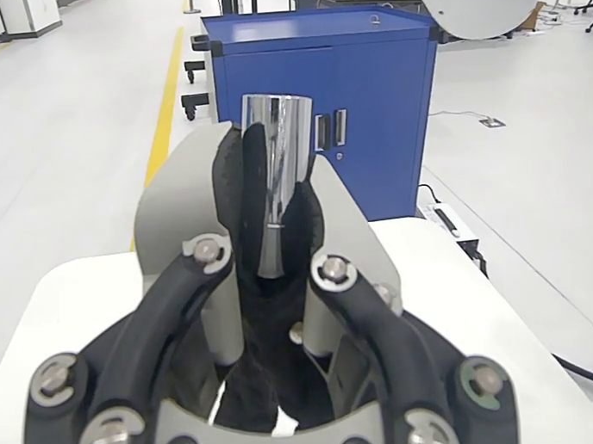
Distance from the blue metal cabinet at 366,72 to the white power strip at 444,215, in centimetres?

approximately 76.7 centimeters

